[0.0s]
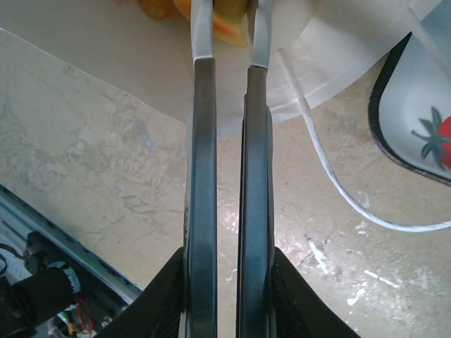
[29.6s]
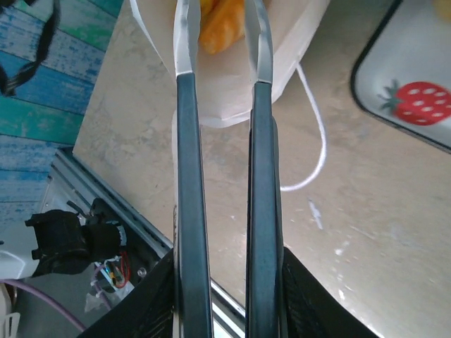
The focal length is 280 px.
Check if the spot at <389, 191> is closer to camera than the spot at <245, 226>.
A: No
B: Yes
B
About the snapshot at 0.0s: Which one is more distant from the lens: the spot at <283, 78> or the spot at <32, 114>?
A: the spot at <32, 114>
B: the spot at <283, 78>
A
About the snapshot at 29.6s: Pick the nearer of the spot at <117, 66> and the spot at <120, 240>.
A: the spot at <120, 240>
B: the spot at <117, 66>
A
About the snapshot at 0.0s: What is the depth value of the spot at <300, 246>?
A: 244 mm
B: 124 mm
A
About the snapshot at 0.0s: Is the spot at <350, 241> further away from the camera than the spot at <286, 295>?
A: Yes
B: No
A
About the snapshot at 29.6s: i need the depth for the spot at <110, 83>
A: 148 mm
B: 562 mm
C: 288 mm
B
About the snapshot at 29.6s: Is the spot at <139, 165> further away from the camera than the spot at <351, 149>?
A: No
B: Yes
B
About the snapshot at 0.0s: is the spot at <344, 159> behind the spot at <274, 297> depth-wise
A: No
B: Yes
B
